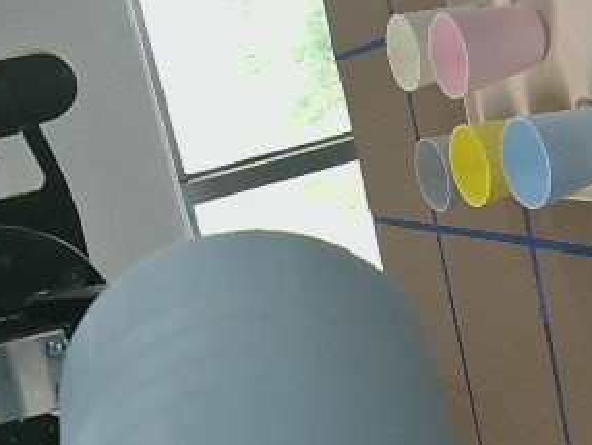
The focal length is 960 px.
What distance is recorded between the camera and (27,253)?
0.931 ft

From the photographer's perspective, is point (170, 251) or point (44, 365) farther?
point (44, 365)

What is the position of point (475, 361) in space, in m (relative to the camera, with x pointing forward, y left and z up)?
(1.237, -0.228, -0.178)

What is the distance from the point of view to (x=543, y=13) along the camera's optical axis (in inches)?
34.84

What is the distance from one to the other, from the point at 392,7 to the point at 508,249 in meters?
0.339

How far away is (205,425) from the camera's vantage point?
118 mm

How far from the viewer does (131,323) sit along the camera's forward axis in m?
0.138

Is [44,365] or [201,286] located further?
[44,365]

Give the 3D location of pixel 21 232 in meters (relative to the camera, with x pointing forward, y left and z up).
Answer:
(0.286, 0.083, -0.003)

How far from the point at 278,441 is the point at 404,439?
0.68 inches

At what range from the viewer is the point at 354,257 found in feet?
0.492

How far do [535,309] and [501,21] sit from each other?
32.3cm

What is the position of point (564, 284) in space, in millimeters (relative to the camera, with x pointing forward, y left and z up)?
(971, -264, -63)

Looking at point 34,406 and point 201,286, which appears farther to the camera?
point 34,406

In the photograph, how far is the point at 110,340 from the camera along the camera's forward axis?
0.454 ft

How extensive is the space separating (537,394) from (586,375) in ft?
0.399

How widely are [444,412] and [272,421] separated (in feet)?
0.105

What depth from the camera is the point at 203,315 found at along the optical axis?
13.2 centimetres

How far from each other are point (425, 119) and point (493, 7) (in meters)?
0.304

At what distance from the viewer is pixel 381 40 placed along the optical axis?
1.253 metres

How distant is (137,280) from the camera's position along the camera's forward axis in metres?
0.143
